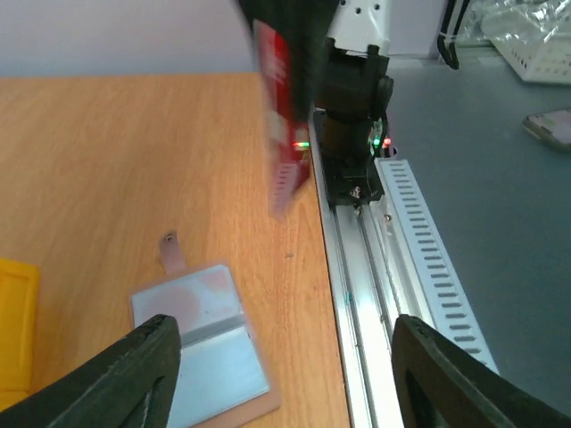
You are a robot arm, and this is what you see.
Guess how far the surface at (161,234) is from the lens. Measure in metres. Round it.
0.40 metres

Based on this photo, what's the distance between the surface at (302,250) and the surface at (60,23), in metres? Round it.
0.62 metres

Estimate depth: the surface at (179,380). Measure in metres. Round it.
0.29 metres

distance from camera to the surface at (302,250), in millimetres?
384 millimetres

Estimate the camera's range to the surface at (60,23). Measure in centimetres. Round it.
62 centimetres

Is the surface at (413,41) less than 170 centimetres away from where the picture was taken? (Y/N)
Y

